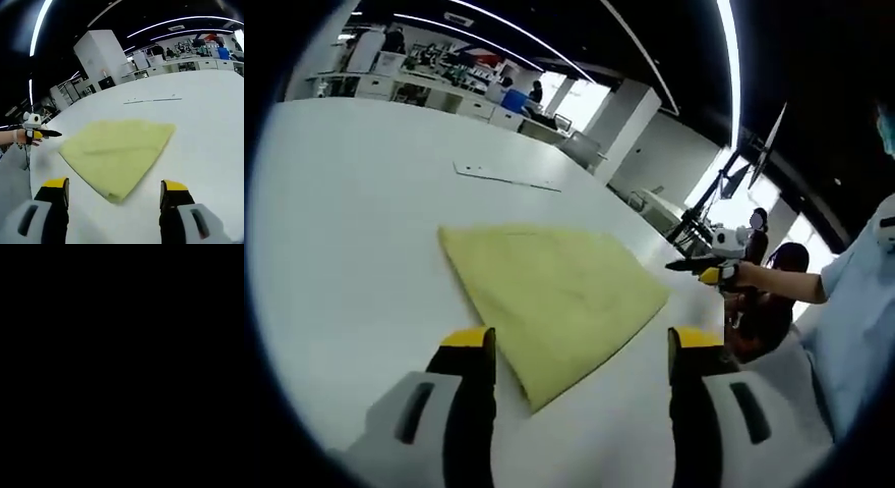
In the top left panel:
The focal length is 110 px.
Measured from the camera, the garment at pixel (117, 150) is 245 mm away.
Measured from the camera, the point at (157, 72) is 2035 mm away.
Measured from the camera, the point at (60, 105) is 5547 mm away.
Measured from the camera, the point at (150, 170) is 167 mm away.
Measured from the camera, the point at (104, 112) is 550 mm away.
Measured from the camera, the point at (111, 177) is 178 mm away.
